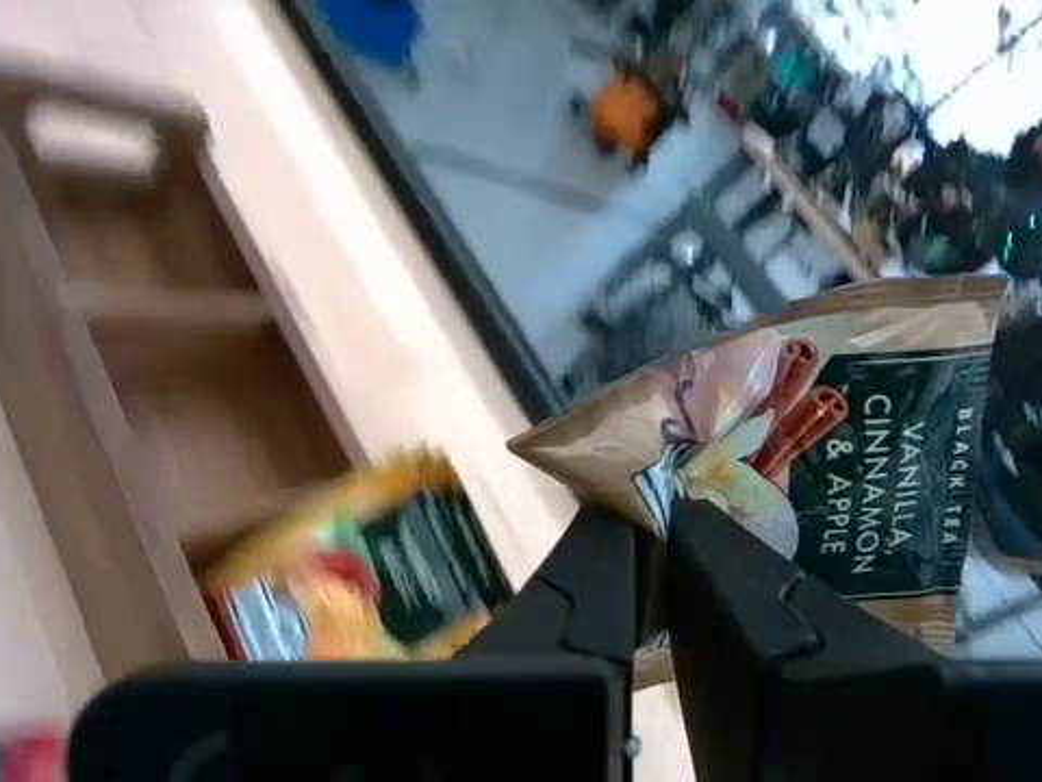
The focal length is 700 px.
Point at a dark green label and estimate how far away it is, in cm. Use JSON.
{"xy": [884, 478], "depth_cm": 10.9}
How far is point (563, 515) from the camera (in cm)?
38.1
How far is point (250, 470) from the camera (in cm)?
25.2
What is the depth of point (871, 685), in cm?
4.2
